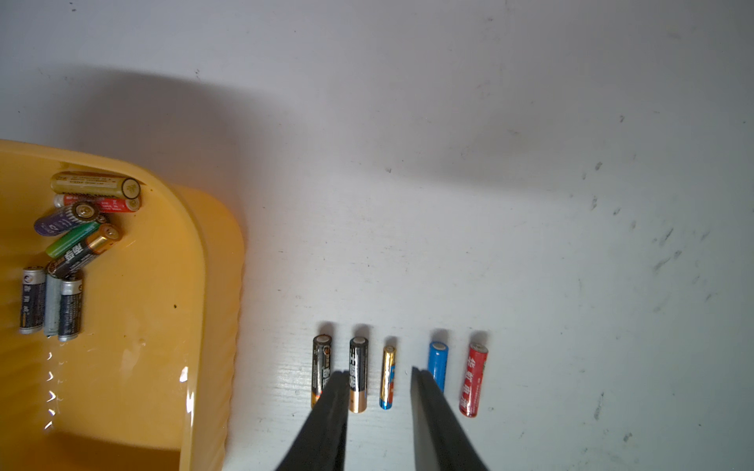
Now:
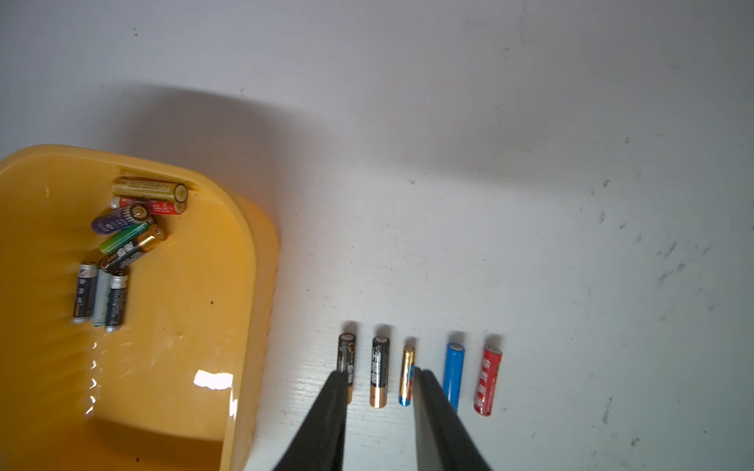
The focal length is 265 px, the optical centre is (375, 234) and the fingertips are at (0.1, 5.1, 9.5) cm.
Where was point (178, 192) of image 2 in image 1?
[126, 188]
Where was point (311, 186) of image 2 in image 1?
[277, 177]
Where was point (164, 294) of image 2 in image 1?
[123, 299]
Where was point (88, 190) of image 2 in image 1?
[26, 187]
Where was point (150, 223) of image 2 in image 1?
[101, 223]
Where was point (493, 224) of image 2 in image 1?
[477, 214]
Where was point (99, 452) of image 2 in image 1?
[61, 468]
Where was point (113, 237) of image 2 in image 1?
[61, 238]
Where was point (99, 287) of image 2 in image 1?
[49, 293]
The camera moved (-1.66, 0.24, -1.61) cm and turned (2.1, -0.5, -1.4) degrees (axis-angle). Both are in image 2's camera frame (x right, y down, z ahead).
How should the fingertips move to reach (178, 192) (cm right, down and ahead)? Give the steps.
Same point in image 1: (126, 188)
Lens distortion: small
Corrected for the turn = (126, 188) rotated by (-2.1, 0.5, 1.4) degrees = (133, 192)
Disparity in x = 133 - 178 = -45 px
Pixels from centre = 133 - 375 = -242 px
Depth = (focal length · move right - pixels from centre · move ahead) / disparity = (265 · (-1.66) - (-242) · (-1.61)) / (-45) = (-439.9 - 389.62) / (-45) = -829.52 / (-45) = 18.4 cm
Right of the camera ≈ -13.8 cm
Down from the camera ≈ -2.7 cm
From the fingertips = (right, down, depth) - fingertips = (-13.8, -2.7, 18.4) - (0.1, 5.1, 9.5) = (-13.9, -7.8, 8.9) cm
Between the fingers? no
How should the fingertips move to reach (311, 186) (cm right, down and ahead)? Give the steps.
Same point in image 1: (277, 177)
Lens distortion: small
Corrected for the turn = (277, 177) rotated by (-2.1, 0.5, 1.4) degrees = (282, 185)
Disparity in x = 282 - 311 = -29 px
Pixels from centre = 282 - 375 = -93 px
Depth = (focal length · move right - pixels from centre · move ahead) / disparity = (265 · (-1.66) - (-93) · (-1.61)) / (-29) = (-439.9 - 149.73) / (-29) = -589.63 / (-29) = 20.3 cm
Right of the camera ≈ -4.9 cm
Down from the camera ≈ -3.4 cm
From the fingertips = (right, down, depth) - fingertips = (-4.9, -3.4, 20.3) - (0.1, 5.1, 9.5) = (-5.0, -8.5, 10.8) cm
Between the fingers? no
